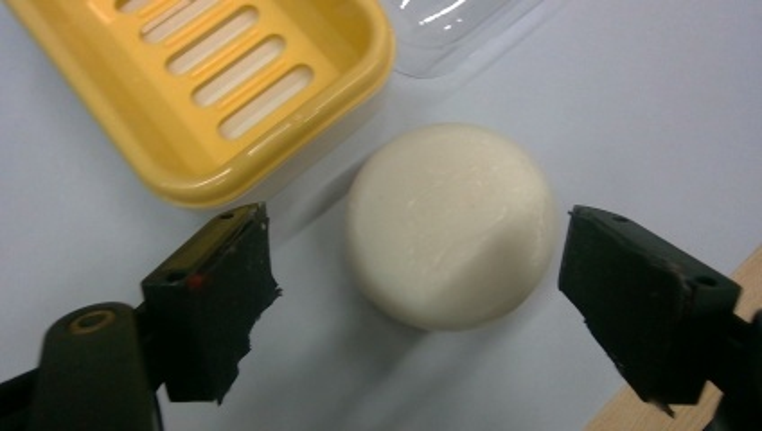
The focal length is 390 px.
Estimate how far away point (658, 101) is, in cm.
16.0
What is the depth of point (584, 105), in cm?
15.9
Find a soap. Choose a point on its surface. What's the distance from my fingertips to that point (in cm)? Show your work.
Where the fingertips would meet: pixel (414, 241), depth ≈ 11.4 cm
Soap: pixel (450, 223), depth ≈ 11.3 cm
Ahead = object depth - fingertip depth = 11.3 - 11.4 = -0.1 cm
Right of the fingertips ≈ 1.0 cm
Down from the fingertips ≈ -0.5 cm
Straight-line distance = √(ahead² + right² + down²) = √((-0.1)² + 1.0² + (-0.5)²) = 1.1 cm
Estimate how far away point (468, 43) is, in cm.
16.4
